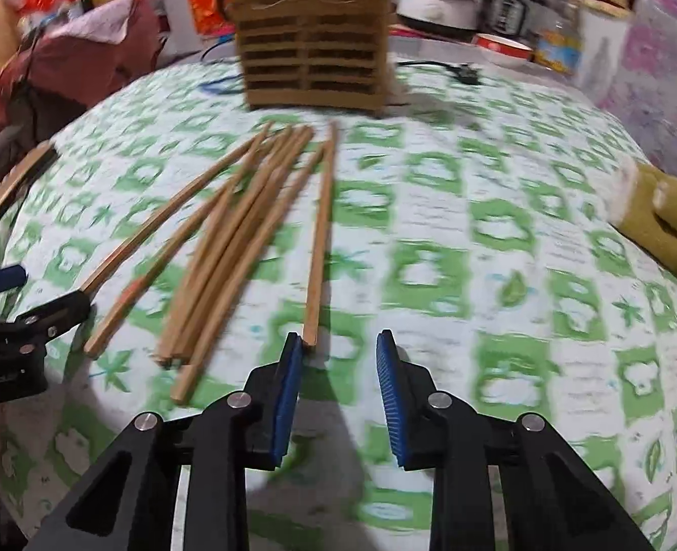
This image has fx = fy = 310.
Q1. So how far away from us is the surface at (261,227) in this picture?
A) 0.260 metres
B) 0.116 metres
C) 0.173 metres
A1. C

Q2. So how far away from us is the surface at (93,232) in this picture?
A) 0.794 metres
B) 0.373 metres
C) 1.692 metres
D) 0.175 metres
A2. D

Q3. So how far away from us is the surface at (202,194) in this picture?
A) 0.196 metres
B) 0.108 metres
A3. A

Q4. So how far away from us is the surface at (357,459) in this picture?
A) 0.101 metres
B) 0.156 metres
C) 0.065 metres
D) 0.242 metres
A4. A

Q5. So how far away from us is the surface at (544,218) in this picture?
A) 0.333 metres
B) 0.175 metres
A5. B

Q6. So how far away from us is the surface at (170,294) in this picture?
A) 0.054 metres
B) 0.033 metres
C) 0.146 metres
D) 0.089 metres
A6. C

